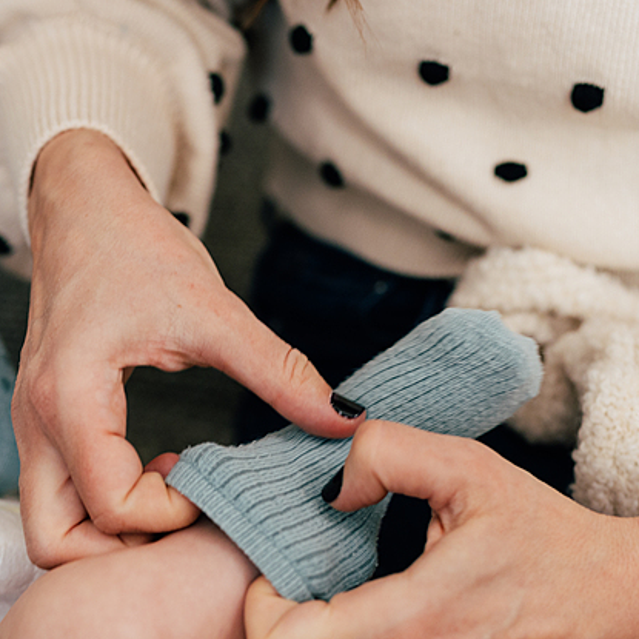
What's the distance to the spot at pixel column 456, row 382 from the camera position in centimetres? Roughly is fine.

36 cm or so.

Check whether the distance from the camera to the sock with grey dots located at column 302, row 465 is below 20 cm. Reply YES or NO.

NO.

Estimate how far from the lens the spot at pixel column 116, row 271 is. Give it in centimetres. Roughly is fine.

It's roughly 35 cm from the lens.

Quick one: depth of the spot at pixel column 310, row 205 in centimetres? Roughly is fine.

Estimated at 49 cm.

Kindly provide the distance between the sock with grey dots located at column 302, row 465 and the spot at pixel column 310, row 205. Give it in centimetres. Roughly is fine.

18 cm or so.

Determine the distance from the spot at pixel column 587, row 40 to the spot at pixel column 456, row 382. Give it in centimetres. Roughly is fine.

Around 12 cm, point to point.

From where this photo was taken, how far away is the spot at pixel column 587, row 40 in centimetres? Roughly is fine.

Approximately 39 cm.

